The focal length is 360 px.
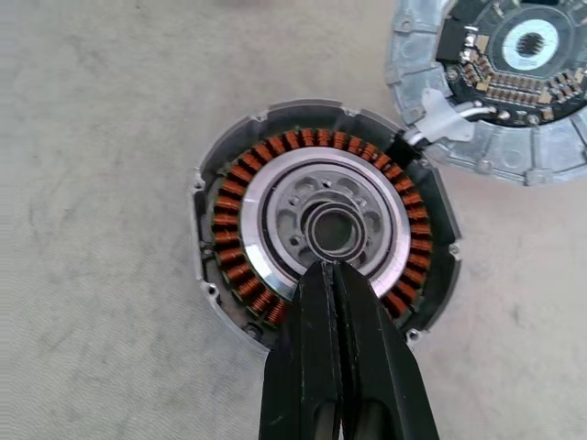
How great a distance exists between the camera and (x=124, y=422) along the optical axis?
11.1 centimetres

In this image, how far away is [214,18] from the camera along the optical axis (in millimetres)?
180

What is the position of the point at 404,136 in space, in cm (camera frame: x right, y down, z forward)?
(4.3, -3.0, 13.4)

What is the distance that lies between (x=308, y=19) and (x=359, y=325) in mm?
178

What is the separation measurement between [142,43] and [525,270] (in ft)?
0.66

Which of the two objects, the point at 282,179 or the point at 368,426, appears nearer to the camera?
the point at 368,426

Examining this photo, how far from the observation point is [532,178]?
0.397 ft

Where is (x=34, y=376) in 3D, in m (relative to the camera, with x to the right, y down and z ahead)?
(-0.079, 0.049, 0.111)

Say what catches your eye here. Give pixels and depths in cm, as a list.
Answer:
- lid (501, 82): 12.5 cm
- motor housing (323, 230): 12.4 cm

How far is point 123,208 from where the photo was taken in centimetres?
13.5

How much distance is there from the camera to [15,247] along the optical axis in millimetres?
123

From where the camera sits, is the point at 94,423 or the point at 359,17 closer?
the point at 94,423

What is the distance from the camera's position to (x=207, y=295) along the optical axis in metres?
0.10

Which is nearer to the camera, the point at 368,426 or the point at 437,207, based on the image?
the point at 368,426

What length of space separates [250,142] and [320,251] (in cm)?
4.9

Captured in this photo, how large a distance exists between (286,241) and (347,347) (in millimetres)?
55

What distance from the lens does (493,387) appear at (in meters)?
0.14

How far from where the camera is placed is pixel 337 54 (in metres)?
0.19
